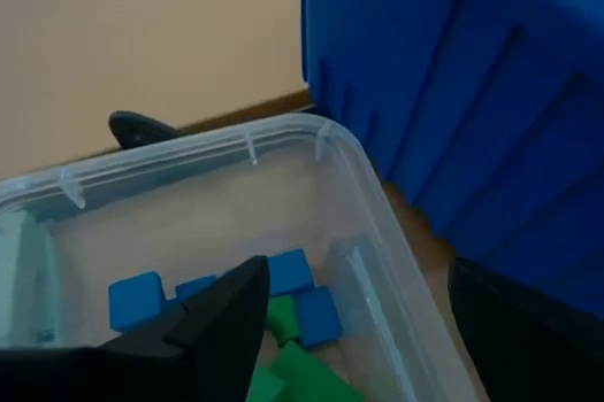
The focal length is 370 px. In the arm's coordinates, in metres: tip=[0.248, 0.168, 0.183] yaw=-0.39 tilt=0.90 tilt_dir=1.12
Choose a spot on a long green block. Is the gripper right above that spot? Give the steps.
Long green block: pixel (282, 325)
Going straight down, the gripper lands at: (328, 369)
Gap right in the image: about -0.032 m
Gap up in the image: about 0.023 m
Image right, in the arm's axes = (cos(yaw), sin(yaw)) = (cos(-0.39), sin(-0.39)) = (0.925, -0.380)
Image up, in the arm's axes = (-sin(yaw), cos(yaw)) = (0.380, 0.925)
Move = gap right * image right + gap up * image up = -0.032 * (0.925, -0.380) + 0.023 * (0.380, 0.925) = (-0.021, 0.033) m
New position = tip + move = (0.248, 0.168) + (-0.021, 0.033) = (0.227, 0.201) m
Distance to move = sqrt((-0.021)^2 + 0.033^2) = 0.039 m
Lined up (within 0.02 m)? 0.039 >= 0.02, so no
